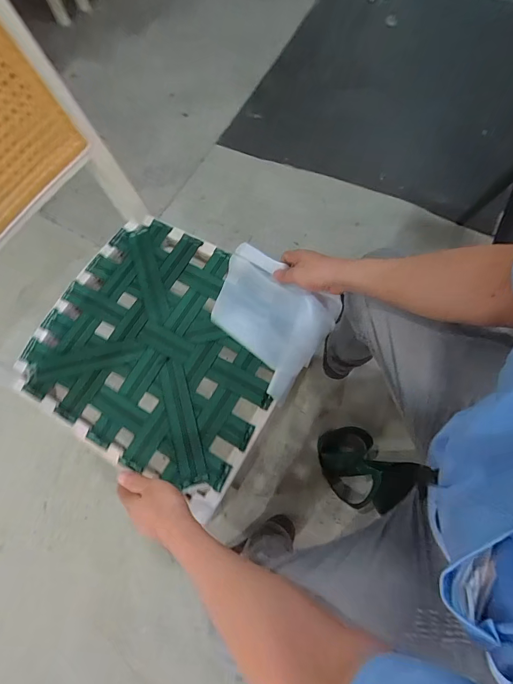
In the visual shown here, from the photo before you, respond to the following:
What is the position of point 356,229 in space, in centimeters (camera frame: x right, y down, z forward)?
(33.3, -37.2, 118.8)

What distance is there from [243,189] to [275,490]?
1.011 metres

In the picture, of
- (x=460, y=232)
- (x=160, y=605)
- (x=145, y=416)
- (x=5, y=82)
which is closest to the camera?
(x=5, y=82)

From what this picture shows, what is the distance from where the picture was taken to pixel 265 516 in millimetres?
953

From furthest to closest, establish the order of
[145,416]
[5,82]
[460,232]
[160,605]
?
[460,232] > [160,605] > [145,416] > [5,82]

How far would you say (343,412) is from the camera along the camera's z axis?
3.389ft

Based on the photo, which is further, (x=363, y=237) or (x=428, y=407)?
(x=363, y=237)

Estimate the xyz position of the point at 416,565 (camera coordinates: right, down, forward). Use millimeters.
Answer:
(197, 276, 441)

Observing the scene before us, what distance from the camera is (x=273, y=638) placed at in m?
0.323

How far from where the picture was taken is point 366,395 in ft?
3.377

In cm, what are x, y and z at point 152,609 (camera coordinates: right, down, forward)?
(-25.8, 66.7, 89.5)

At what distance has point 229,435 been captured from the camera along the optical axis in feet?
1.992

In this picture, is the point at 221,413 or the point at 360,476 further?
the point at 360,476

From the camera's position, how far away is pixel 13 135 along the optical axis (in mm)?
492

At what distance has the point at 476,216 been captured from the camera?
1.104 m

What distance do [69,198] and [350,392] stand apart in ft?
3.647

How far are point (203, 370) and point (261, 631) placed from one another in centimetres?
39.7

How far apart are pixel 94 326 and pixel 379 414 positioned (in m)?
0.779

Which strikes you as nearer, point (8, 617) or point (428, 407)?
point (428, 407)

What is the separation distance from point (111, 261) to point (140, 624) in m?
0.877

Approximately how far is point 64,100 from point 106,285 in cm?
30.0

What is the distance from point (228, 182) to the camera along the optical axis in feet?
4.262

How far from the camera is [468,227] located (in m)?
1.140
